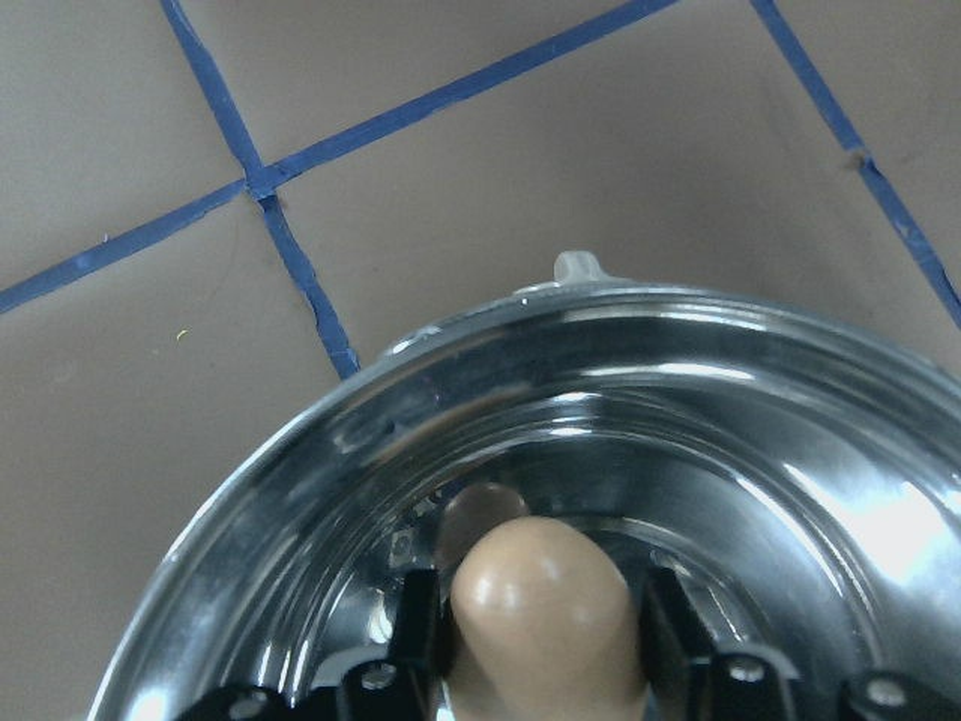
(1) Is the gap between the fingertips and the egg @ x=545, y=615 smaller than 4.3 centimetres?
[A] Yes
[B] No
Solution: [A] Yes
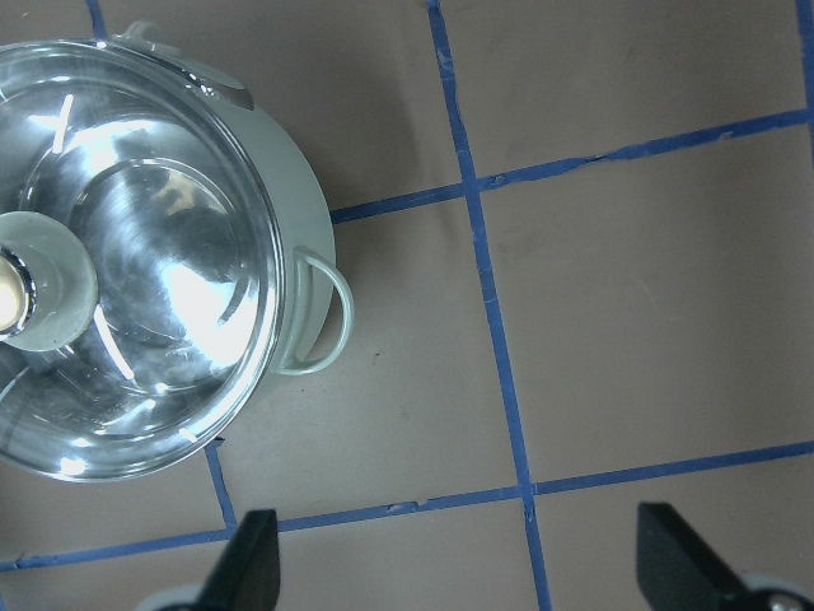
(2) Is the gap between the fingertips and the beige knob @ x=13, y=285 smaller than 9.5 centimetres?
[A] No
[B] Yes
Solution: [A] No
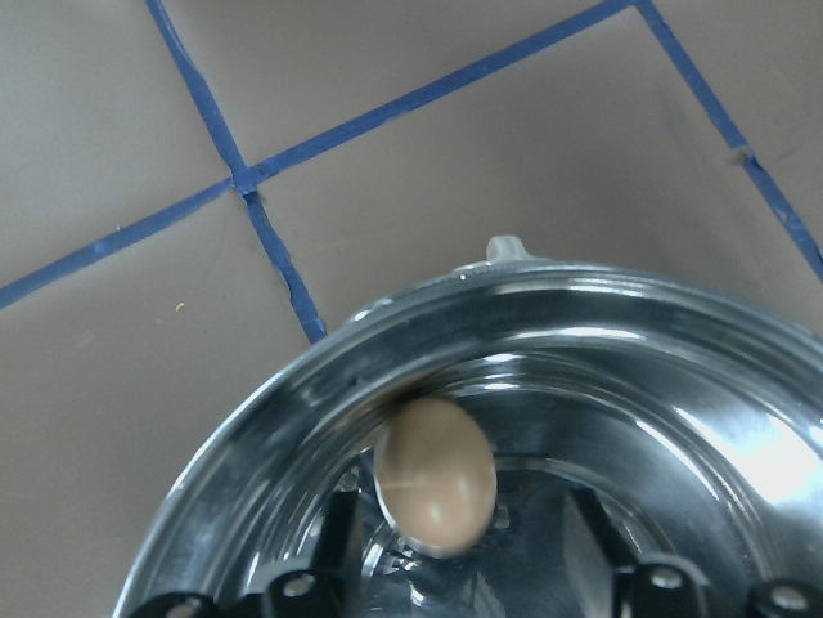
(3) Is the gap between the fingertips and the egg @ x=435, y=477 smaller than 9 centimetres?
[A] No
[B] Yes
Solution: [B] Yes
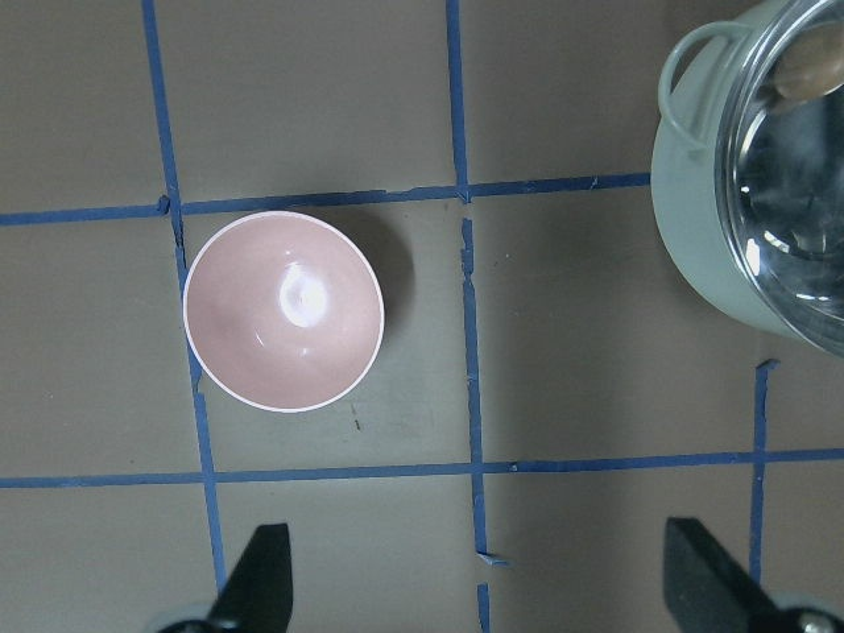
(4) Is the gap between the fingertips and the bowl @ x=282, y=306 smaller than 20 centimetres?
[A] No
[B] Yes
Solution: [A] No
